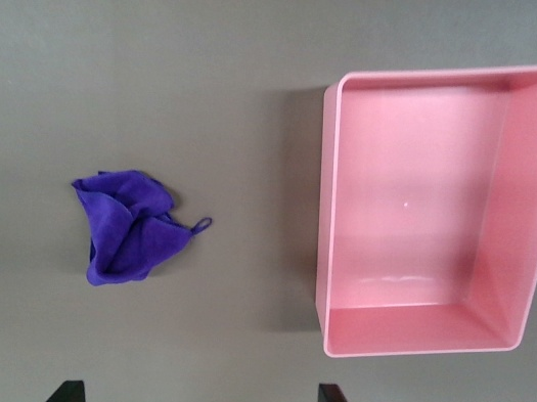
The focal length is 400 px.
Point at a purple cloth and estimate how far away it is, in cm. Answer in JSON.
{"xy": [134, 232], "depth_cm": 48.7}
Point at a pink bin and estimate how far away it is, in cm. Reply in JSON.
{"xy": [439, 186], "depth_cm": 50.8}
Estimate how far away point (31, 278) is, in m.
0.553
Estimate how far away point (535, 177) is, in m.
0.443
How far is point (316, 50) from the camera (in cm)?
45.1
